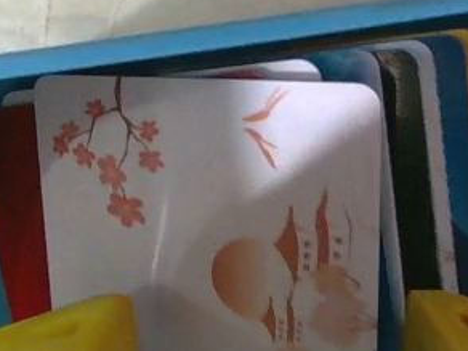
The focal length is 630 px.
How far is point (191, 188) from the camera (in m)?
0.090
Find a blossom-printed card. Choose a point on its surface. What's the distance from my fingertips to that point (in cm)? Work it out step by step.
Where the fingertips would meet: at (270, 330), depth ~ 9.3 cm
Blossom-printed card: at (212, 199), depth ~ 9.0 cm
Ahead = object depth - fingertip depth = 9.0 - 9.3 = -0.3 cm
Right of the fingertips ~ -0.8 cm
Down from the fingertips ~ -2.0 cm
Total distance = sqrt(ahead**2 + right**2 + down**2) = sqrt((-0.3)**2 + (-0.8)**2 + (-2.0)**2) = 2.2 cm
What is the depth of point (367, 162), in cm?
8.6
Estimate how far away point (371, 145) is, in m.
0.086
